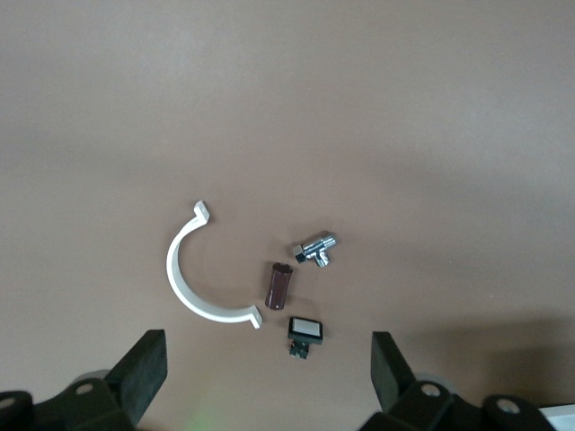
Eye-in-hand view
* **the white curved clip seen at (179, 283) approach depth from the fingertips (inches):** 13.0
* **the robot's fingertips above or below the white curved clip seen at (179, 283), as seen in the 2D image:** below
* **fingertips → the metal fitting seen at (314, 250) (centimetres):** 31.1
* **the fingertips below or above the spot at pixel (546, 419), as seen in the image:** above
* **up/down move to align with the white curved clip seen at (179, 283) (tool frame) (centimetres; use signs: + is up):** -5.9
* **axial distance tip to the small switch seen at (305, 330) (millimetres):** 330
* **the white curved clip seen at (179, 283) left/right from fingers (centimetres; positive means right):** -15.0
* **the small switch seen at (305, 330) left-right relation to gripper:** right
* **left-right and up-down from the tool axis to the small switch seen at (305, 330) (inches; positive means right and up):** (1.3, -5.1)
